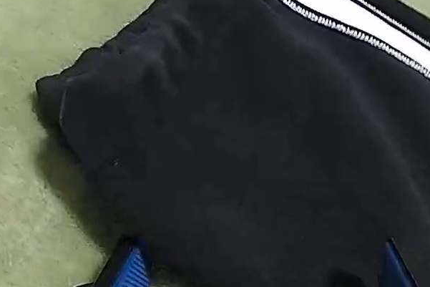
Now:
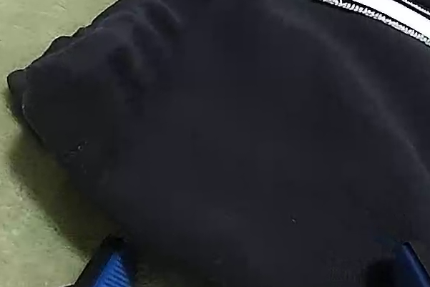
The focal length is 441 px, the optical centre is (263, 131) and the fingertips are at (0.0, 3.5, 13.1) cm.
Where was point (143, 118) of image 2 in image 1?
[164, 129]
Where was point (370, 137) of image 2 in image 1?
[371, 163]
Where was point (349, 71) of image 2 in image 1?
[354, 98]
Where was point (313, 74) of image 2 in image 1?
[318, 96]
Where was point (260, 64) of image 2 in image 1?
[273, 86]
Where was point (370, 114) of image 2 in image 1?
[371, 138]
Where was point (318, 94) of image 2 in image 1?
[326, 118]
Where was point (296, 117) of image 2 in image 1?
[305, 140]
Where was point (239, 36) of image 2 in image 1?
[254, 57]
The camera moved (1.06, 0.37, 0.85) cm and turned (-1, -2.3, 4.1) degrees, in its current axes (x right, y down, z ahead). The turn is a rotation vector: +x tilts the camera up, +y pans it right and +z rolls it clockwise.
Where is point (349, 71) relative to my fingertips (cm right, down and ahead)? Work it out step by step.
In image 1: (354, 98)
Lens distortion: small
With the camera's turn undone = (354, 98) rotated by (1, 2.3, -4.1) degrees = (370, 83)
Parallax in x = 370 - 349 = 21 px
Pixels from centre = 370 - 263 = 107 px
Depth = (focal length · move right - pixels from centre · move ahead) / parallax = (441 · 1.06 - 107 · 0.85) / 21 = (467.46 - 90.95) / 21 = 376.51 / 21 = 17.9 cm
Right of the camera = (x - centre x) · depth / focal length = (349 - 263) · 17.9 / 441 = 3.5 cm
Down from the camera = (y - centre y) · depth / focal length = (71 - 131) · 17.9 / 441 = -2.4 cm
Offset = (right, down, depth) - fingertips = (3.5, -2.4, 17.9) - (0.0, 3.5, 13.1) = (3.5, -5.9, 4.8) cm
Between the fingers? no
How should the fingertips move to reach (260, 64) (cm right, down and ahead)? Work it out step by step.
In image 1: (273, 86)
Lens distortion: small
With the camera's turn undone = (273, 86) rotated by (1, 2.3, -4.1) degrees = (287, 77)
Parallax in x = 287 - 260 = 27 px
Pixels from centre = 287 - 263 = 24 px
Depth = (focal length · move right - pixels from centre · move ahead) / parallax = (441 · 1.06 - 24 · 0.85) / 27 = (467.46 - 20.4) / 27 = 447.06 / 27 = 16.6 cm
Right of the camera = (x - centre x) · depth / focal length = (260 - 263) · 16.6 / 441 = -0.1 cm
Down from the camera = (y - centre y) · depth / focal length = (64 - 131) · 16.6 / 441 = -2.5 cm
Offset = (right, down, depth) - fingertips = (-0.1, -2.5, 16.6) - (0.0, 3.5, 13.1) = (-0.1, -6.0, 3.5) cm
Between the fingers? no
